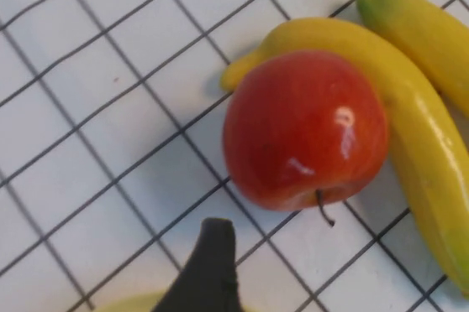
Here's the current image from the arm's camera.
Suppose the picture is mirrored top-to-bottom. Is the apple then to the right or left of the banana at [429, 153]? left
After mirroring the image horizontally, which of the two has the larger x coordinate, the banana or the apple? the apple
